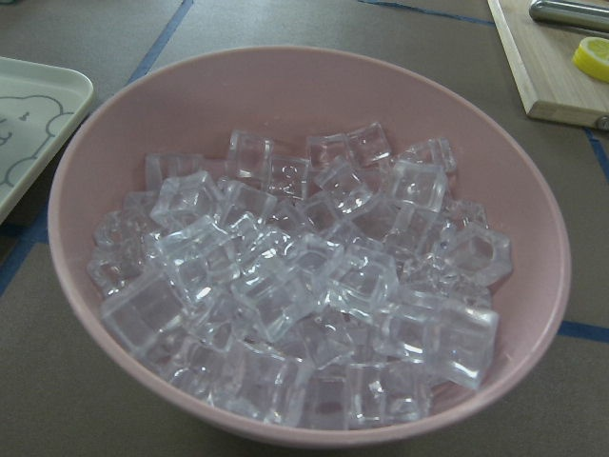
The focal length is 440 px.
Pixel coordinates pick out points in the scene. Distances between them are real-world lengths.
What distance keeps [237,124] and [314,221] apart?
0.073 meters

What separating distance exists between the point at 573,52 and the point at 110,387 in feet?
1.687

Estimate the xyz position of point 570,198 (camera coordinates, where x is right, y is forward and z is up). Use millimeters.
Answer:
(202, 336, 25)

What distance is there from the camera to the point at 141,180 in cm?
21.4

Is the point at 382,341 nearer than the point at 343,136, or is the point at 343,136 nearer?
the point at 382,341

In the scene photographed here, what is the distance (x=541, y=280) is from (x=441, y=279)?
0.041m

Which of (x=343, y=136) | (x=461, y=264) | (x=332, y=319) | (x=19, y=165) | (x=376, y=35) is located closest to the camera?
(x=332, y=319)

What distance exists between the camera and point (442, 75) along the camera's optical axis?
42.8 centimetres

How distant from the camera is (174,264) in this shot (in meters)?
0.173

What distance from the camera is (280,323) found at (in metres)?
0.172

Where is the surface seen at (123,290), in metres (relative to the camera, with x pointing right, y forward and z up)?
(-0.066, 0.160, -0.022)

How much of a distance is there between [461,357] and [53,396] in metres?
0.183

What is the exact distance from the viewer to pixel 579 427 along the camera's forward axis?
226 mm

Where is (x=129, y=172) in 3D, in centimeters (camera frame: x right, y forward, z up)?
(-8.2, 20.7, 2.7)

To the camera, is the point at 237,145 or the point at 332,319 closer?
the point at 332,319

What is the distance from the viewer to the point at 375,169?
0.815ft

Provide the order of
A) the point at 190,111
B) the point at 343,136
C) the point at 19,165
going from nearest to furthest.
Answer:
the point at 190,111 < the point at 343,136 < the point at 19,165

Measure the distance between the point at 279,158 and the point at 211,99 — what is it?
4.7 cm

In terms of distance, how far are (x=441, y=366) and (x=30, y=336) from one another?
0.197 m

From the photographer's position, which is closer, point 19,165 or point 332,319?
point 332,319

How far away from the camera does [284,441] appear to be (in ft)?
0.414

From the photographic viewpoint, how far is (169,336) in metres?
0.159

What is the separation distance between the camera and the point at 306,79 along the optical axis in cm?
24.9
